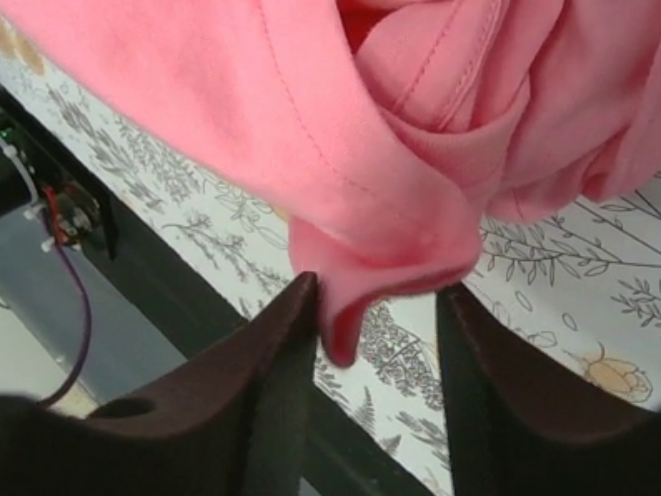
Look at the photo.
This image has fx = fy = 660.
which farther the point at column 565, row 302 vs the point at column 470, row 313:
The point at column 565, row 302
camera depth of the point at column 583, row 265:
0.175 metres
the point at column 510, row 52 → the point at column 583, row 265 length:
0.073 metres
